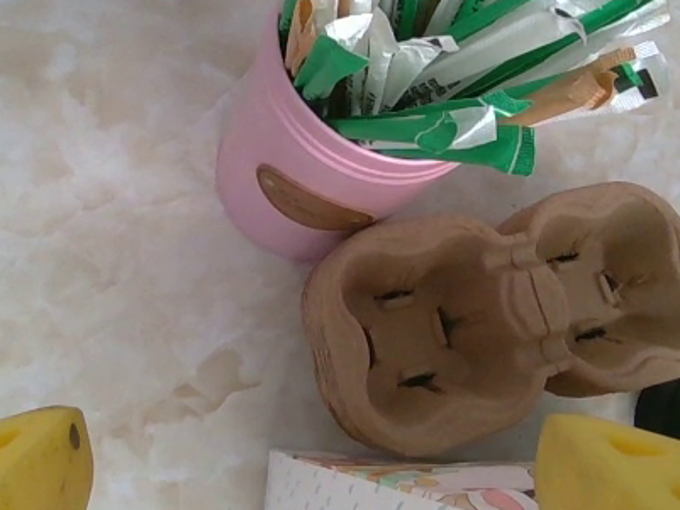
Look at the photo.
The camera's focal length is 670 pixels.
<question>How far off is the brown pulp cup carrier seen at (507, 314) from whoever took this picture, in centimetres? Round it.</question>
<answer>33</answer>
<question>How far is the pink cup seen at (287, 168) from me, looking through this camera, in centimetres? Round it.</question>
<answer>29</answer>
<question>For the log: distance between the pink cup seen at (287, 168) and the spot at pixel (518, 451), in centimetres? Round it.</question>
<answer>22</answer>
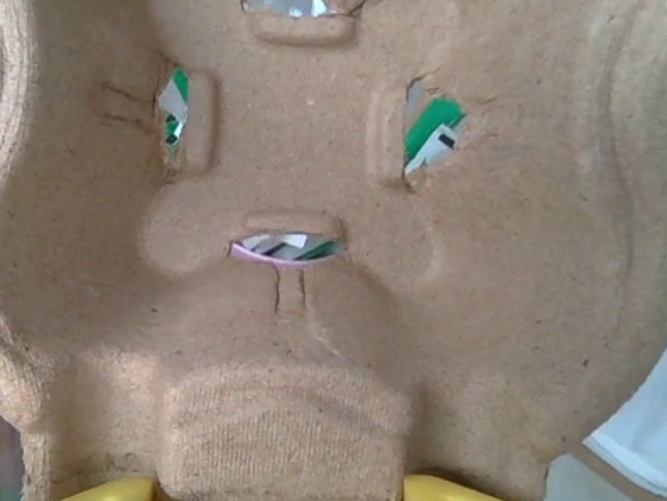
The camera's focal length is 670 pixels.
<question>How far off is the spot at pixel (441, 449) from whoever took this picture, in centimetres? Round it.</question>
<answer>9</answer>
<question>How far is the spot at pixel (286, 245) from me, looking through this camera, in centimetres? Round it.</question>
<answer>11</answer>
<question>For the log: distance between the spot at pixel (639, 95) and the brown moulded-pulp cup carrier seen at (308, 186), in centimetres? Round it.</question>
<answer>5</answer>
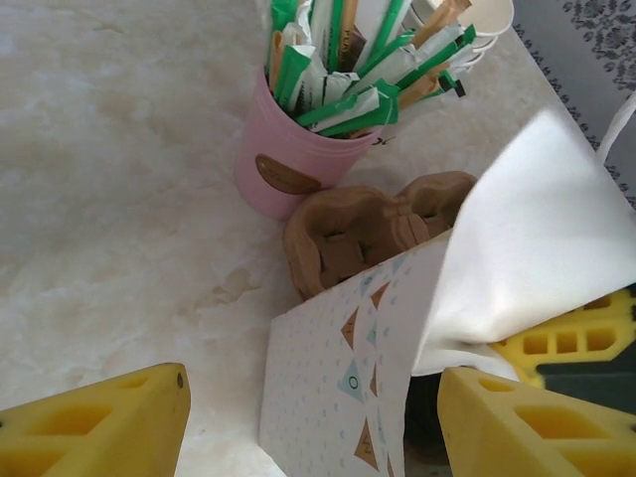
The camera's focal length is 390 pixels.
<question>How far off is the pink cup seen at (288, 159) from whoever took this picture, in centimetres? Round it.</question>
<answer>30</answer>
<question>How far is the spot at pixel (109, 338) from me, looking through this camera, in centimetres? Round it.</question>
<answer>33</answer>
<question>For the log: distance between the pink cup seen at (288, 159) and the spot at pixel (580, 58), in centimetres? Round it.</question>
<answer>61</answer>
